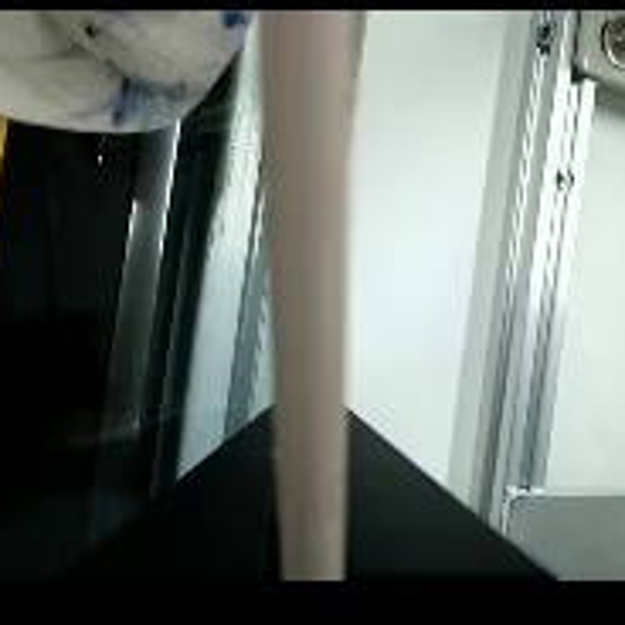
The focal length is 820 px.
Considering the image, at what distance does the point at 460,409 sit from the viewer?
0.319 metres

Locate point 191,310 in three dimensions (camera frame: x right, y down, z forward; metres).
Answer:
(-0.040, -0.001, 0.268)

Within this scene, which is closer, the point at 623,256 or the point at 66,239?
the point at 66,239

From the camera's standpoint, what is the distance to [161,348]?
26.5cm

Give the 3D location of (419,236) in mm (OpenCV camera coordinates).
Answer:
(40, -29, 306)

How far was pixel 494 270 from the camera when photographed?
323mm

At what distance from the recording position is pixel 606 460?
354 mm

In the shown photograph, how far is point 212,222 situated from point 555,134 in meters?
0.146

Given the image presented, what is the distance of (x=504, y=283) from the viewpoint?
1.059ft

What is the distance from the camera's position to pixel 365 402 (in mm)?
300

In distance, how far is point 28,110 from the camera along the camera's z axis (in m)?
0.217

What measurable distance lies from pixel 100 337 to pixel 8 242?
0.040 meters

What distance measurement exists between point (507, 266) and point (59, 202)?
0.565 ft

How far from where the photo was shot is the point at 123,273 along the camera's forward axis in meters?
0.258

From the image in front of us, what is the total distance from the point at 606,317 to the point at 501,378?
62 millimetres

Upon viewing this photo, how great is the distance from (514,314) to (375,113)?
9.6 centimetres

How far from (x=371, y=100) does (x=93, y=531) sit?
0.577 feet

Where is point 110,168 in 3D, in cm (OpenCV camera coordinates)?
(-6.3, -4.5, 25.2)

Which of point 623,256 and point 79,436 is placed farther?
point 623,256

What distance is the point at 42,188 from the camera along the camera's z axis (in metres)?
0.244
